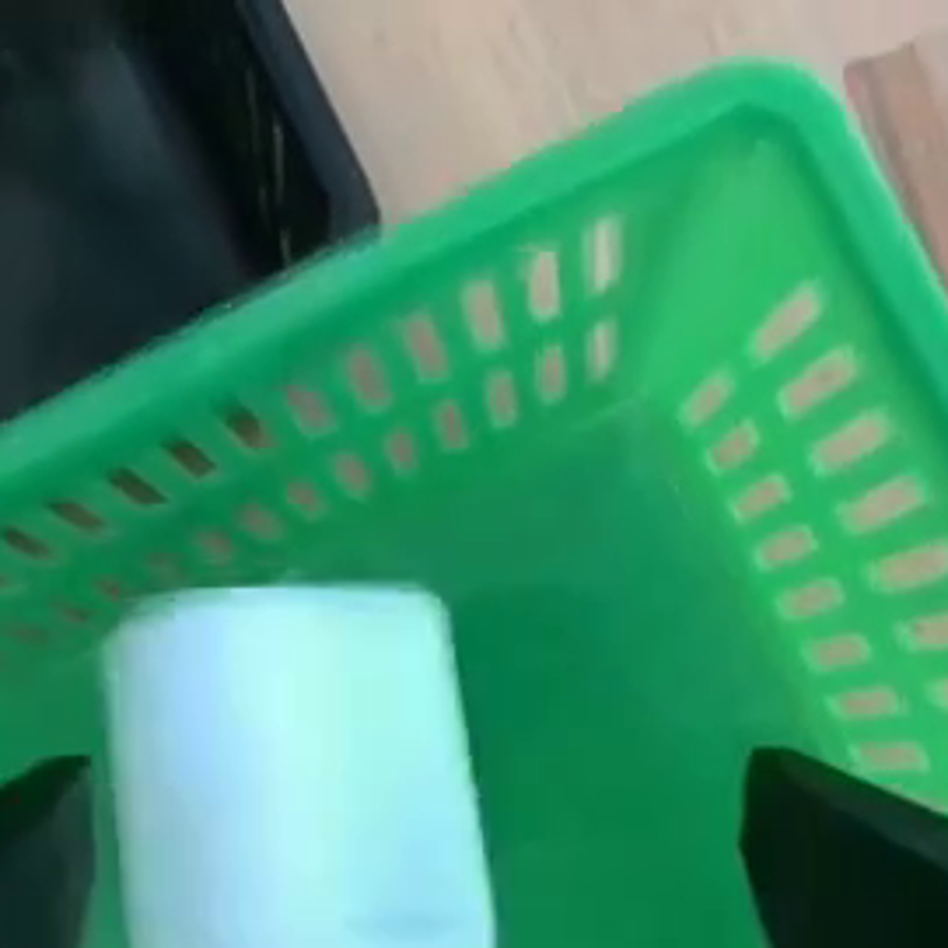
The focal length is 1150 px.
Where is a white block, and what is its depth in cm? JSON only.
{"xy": [288, 806], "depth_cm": 13.0}
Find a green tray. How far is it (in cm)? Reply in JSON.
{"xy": [869, 557], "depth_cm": 12.2}
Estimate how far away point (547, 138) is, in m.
0.163
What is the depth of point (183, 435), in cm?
11.8
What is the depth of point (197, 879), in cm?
13.1
